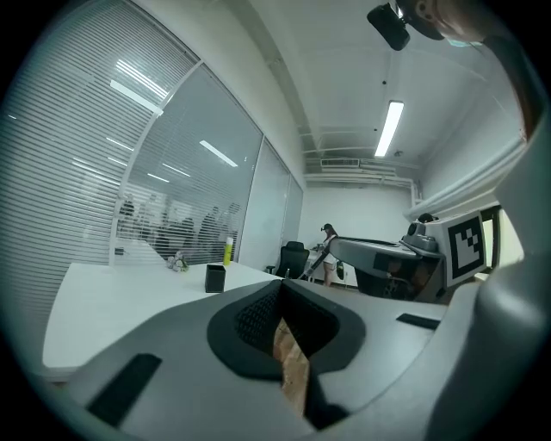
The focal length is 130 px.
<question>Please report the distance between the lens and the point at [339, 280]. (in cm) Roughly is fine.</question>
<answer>294cm from the camera.</answer>
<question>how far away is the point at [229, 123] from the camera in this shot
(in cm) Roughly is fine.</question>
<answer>Roughly 102cm.</answer>
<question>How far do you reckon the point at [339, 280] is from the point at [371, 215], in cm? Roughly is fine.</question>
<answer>Looks like 184cm.</answer>
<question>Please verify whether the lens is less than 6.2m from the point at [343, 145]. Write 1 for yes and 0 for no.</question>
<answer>1</answer>
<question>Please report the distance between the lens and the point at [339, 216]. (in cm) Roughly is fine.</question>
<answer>318cm or so.</answer>
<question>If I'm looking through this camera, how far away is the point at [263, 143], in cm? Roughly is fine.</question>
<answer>155cm.</answer>
